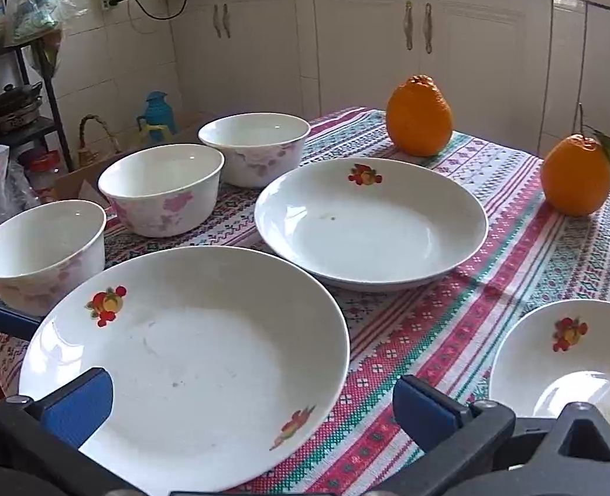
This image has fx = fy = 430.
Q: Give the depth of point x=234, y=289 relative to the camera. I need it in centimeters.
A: About 28.2 cm from the camera.
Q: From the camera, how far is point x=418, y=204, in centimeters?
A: About 38.2 cm.
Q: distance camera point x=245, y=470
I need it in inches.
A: Roughly 6.6 in from the viewpoint.
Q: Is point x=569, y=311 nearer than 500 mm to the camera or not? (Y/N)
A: Y
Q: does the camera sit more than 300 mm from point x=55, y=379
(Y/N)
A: N
